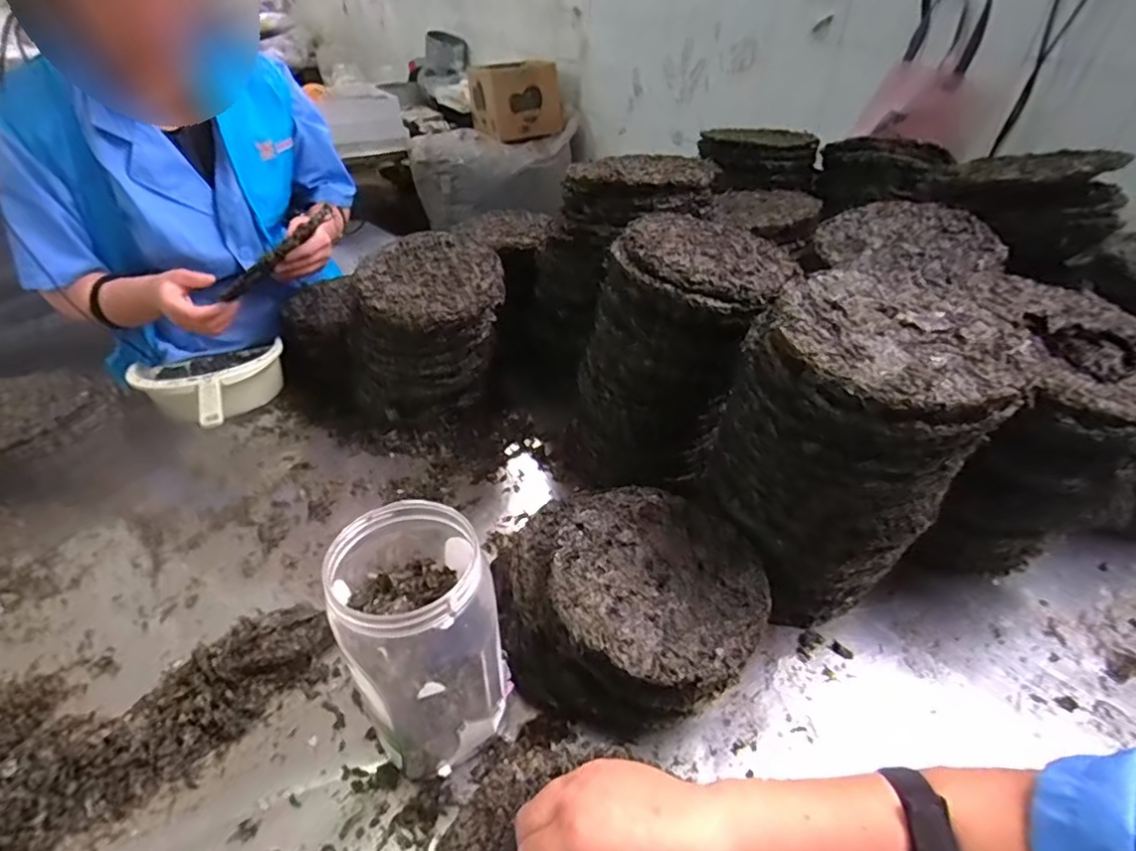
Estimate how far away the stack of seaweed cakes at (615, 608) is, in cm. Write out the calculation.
Endpoints: (497, 605), (771, 605)
Real size ≈ 27.1 cm
Size in pixels = 771 − 497 = 274 px
Focal length ≈ 580 px
Distance from the camera = focal length × real size ÷ size in pixels = 580 × 27.1 ÷ 274 = 57.4 cm
